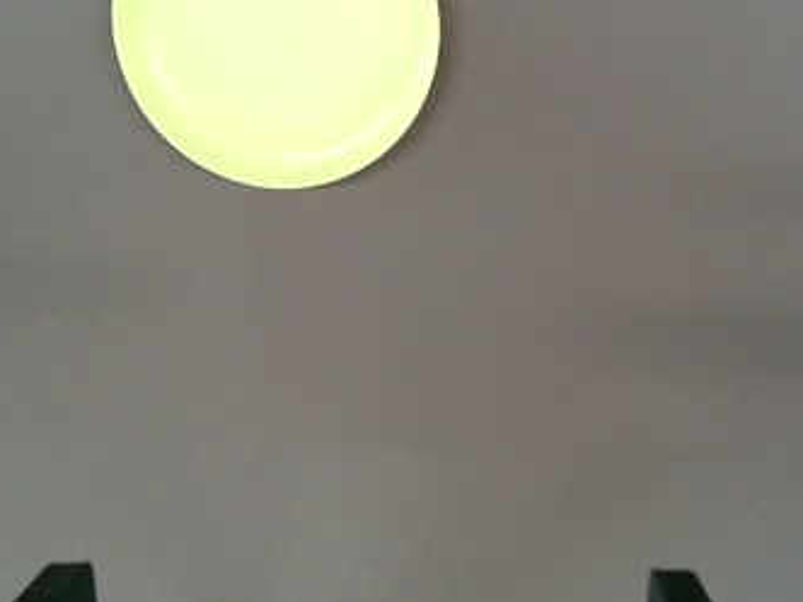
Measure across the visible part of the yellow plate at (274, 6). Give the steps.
Real size: about 18.7 cm
Edge pixels: (112, 21), (438, 21)
Apparent size = 438 - 112 = 326 px
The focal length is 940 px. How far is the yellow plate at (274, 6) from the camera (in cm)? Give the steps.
Distance = focal length * real size / apparent size = 940 * 18.7 / 326 = 53.9 cm
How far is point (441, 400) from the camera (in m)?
0.624
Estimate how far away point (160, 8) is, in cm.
53.8
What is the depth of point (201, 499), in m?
0.656
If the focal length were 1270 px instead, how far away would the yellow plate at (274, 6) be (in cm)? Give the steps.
Distance = focal length * real size / apparent size = 1270 * 18.7 / 326 = 72.8 cm
